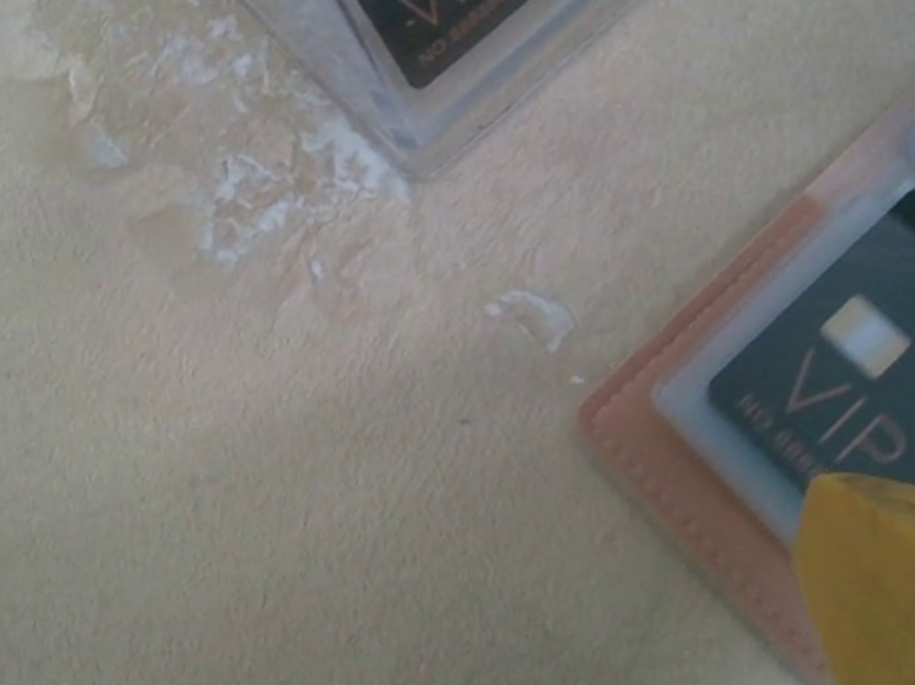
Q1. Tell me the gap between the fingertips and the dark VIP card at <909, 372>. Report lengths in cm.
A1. About 8.9 centimeters

